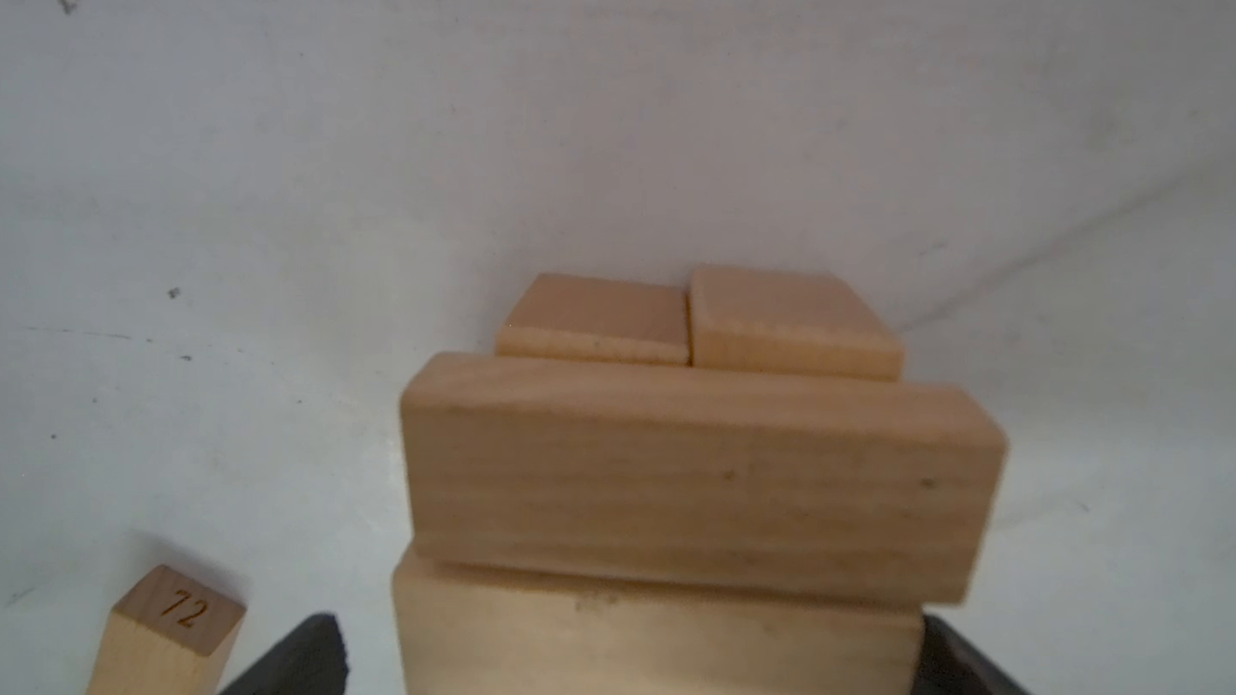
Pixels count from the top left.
In this wrist-camera shot, is the tan block at pixel (172, 623) to the right or the left of the slanted block at pixel (795, 323)? Left
From the camera's view, does the plain block at pixel (789, 484) sit to the right or to the left of the tan block at pixel (172, 623)? Right
Determine whether the slanted block at pixel (795, 323) is down or up from the plain block at pixel (789, 484) in the image. Up
Which vertical direction in the image is the slanted block at pixel (795, 323) from the tan block at pixel (172, 623)? Answer up or down. Up
Seen from the camera, does the tan block at pixel (172, 623) have to move closer or farther to get over to the slanted block at pixel (795, 323)? Closer
Relative to where the tan block at pixel (172, 623) is, is the plain block at pixel (789, 484) closer to the lens or farther from it? Closer
